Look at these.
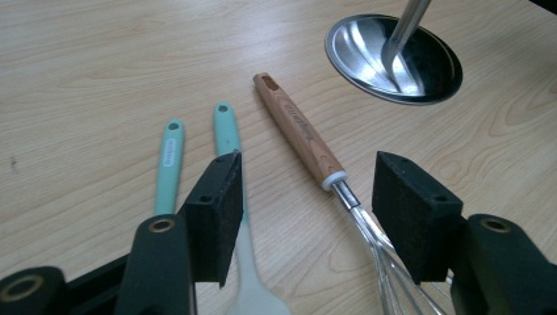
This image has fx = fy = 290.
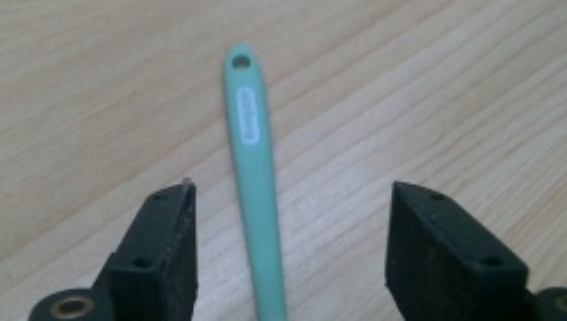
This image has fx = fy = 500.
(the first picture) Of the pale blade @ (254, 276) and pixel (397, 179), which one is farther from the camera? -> Probably the pale blade @ (254, 276).
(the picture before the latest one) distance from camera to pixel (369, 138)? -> It's 0.238 metres away.
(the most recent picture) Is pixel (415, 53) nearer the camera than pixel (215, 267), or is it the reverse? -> Pixel (215, 267), by the look of it.
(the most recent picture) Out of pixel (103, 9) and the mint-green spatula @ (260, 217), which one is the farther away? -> Pixel (103, 9) is the more distant one.
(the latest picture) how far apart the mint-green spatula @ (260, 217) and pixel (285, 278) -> Estimated: 0.023 metres.
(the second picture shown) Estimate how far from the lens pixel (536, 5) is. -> 0.224 metres from the camera.
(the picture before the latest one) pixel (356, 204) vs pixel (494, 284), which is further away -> Pixel (356, 204) is further.
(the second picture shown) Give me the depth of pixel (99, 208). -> Roughly 0.177 metres.
